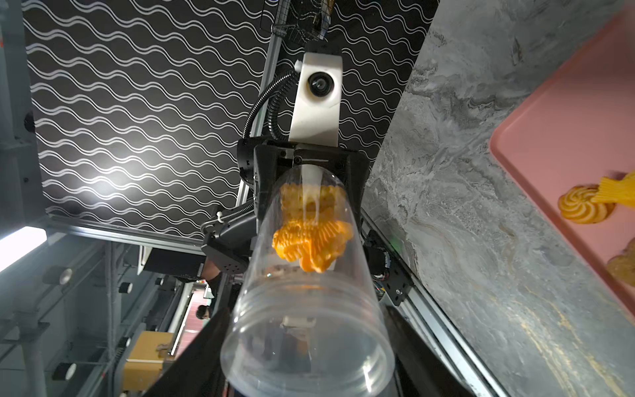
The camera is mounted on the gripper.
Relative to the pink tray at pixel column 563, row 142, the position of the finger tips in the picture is lower.
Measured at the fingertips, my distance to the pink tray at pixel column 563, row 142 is 0.395 meters.
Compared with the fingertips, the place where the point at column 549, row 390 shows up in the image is lower.
